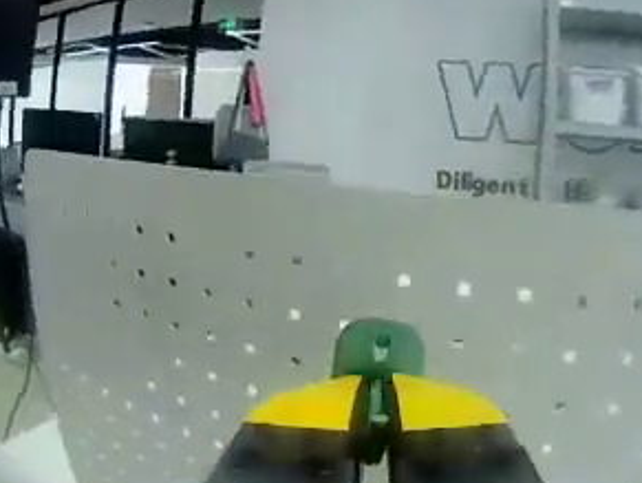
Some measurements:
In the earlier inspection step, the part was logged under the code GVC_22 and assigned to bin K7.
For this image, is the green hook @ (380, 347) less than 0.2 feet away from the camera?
no
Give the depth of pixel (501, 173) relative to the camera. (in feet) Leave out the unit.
8.2
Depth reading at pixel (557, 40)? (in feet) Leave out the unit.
5.6
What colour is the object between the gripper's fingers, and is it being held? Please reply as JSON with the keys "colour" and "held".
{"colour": "green", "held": true}
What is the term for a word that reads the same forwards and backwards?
A palindrome
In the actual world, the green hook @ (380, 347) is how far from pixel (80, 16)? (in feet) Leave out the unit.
18.1
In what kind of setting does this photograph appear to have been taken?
It appears to have been taken indoors in an office-like space.
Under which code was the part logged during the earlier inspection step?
The part was logged under the code GVC_22.
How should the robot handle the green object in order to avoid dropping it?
It should keep a steady, centred grip on the object and move it slowly.
